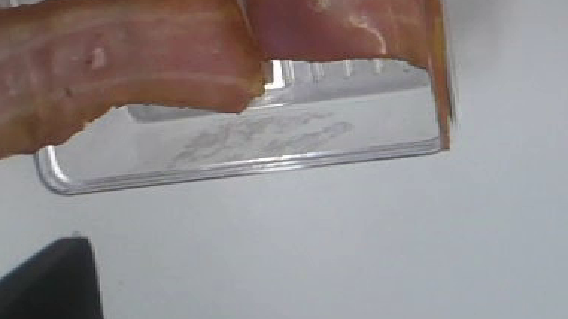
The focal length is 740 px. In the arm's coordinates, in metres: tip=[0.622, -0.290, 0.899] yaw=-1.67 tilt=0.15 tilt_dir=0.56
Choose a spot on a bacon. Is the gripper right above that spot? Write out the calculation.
Bacon: at (5, 82)
Spot straight below the gripper: (385, 70)
Offset right in the picture ≈ -0.109 m
Offset up in the picture ≈ 0.006 m
Picture right, in the arm's axes = (cos(yaw), sin(yaw)) = (cos(-1.67), sin(-1.67)) = (-0.099, -0.995)
Picture up, in the arm's axes = (-sin(yaw), cos(yaw)) = (0.995, -0.099)
Move = offset right × picture right + offset up × picture up = -0.109 × (-0.099, -0.995) + 0.006 × (0.995, -0.099) = (0.017, 0.108) m
Goal = tip + move = (0.622, -0.290) + (0.017, 0.108) = (0.639, -0.182) m
Distance to move = √(0.017² + 0.108²) = 0.109 m
Lined up (within 0.02 m)? 0.109 ≥ 0.02, so no
